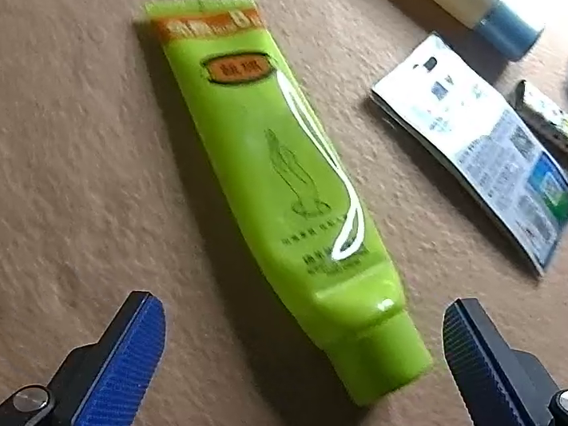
**I'm wondering whether the lime-green tube at [316, 245] is less wide than 0.02 m.**
No

**What distance separates the lime-green tube at [316, 245] from the camera? Tell me briefly.**
0.144 m from the camera.

